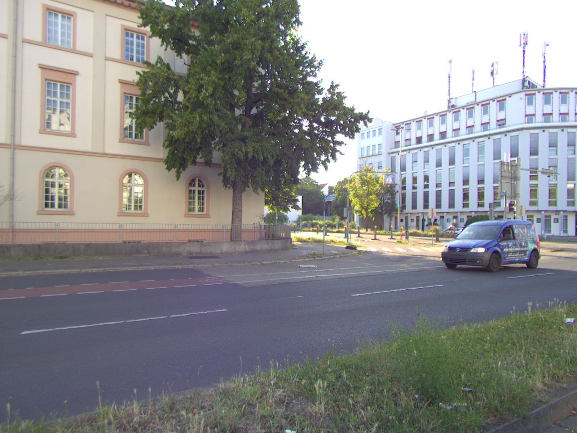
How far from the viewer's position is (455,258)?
13.4 metres

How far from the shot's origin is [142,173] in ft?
62.9

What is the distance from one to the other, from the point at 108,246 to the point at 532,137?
6023 centimetres

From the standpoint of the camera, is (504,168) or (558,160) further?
(558,160)

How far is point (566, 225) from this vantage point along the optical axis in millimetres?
54714

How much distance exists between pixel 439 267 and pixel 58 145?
18.1 m

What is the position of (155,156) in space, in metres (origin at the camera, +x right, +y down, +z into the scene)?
(-7.40, -3.19, 19.53)

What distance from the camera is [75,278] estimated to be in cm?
965

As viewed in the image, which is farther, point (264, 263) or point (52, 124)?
point (52, 124)

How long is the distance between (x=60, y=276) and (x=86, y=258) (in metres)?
3.59

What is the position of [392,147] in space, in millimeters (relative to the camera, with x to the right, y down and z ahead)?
(20891, -13456, 72378)

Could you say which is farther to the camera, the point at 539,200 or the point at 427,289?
the point at 539,200

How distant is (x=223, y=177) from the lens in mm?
18634

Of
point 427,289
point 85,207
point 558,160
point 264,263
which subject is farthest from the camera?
point 558,160

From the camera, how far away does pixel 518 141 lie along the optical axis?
54790mm

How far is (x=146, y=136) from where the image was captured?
1939cm

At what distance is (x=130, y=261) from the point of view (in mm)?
13042

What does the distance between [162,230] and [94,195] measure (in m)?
3.83

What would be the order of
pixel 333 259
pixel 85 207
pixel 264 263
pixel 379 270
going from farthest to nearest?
pixel 85 207, pixel 333 259, pixel 264 263, pixel 379 270

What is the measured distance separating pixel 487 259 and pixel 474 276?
8.01 feet

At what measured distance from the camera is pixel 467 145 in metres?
60.6

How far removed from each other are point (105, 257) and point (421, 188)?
2459 inches

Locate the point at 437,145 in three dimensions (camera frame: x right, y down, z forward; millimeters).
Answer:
(26716, -12286, 64777)
